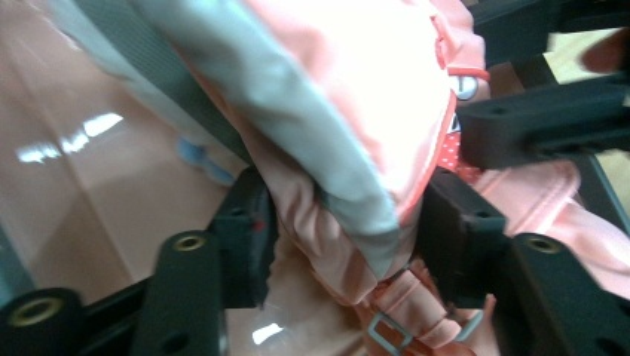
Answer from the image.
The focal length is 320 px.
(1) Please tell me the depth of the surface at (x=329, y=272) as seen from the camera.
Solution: 9.7 centimeters
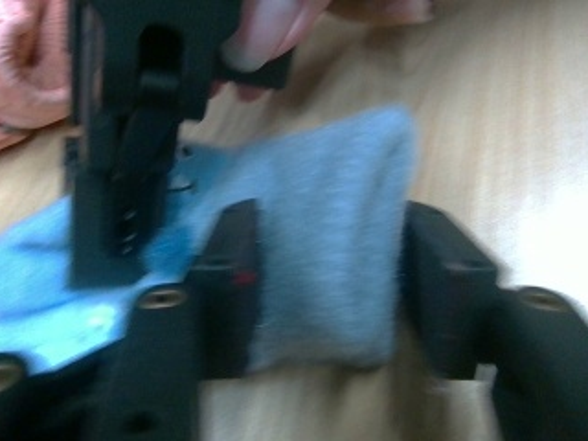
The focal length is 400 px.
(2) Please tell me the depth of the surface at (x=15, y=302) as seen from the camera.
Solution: 10.2 centimeters
